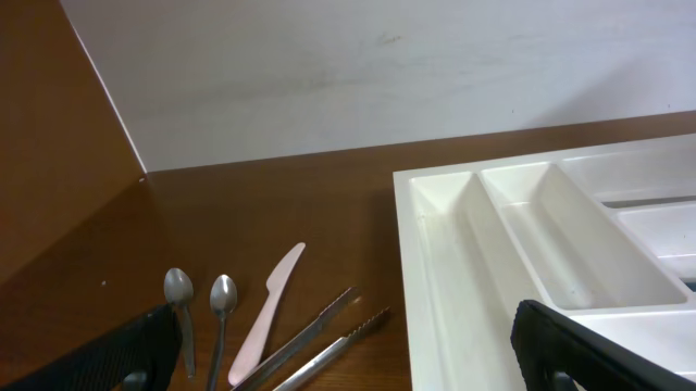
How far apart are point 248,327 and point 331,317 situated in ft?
0.250

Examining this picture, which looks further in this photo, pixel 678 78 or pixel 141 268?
pixel 678 78

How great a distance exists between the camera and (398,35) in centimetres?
53.1

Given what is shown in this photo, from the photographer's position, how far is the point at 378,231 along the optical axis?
0.408m

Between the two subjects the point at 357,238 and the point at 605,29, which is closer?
the point at 357,238

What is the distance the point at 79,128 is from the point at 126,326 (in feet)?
2.172

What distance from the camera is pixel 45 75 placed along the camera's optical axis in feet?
1.758

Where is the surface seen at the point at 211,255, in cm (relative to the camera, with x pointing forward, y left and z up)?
(42.6, 16.7, -7.2)

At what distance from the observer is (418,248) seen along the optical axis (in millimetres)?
299

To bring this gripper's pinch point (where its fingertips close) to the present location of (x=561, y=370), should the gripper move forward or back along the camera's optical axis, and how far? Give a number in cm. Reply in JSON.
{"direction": "back", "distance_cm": 1.9}

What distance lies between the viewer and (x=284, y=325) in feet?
1.027

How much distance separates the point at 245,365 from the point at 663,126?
62.6cm

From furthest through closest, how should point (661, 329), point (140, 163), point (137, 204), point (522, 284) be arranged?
point (140, 163)
point (137, 204)
point (522, 284)
point (661, 329)

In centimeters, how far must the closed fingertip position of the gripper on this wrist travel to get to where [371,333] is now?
21.0

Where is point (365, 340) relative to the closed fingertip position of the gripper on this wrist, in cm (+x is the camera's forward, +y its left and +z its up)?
(18.9, -1.4, -8.3)

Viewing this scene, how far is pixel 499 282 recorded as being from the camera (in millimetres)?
304

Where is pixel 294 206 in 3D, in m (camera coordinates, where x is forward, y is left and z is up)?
(0.493, 0.077, -0.015)

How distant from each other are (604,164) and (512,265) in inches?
7.51

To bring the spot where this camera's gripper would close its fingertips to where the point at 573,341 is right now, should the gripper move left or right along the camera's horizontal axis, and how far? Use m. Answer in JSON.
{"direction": "right", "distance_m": 0.046}

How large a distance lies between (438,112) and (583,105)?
0.222m

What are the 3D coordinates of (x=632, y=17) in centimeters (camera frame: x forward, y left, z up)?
(48.2, -39.0, 24.6)

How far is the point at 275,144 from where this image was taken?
2.134 ft

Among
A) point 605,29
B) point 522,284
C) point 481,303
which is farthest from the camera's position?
point 605,29

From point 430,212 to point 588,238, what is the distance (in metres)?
0.156

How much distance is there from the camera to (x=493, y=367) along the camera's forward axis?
0.805 feet

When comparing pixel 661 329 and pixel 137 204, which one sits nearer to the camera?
pixel 661 329

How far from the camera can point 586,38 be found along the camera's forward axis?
50.1 cm
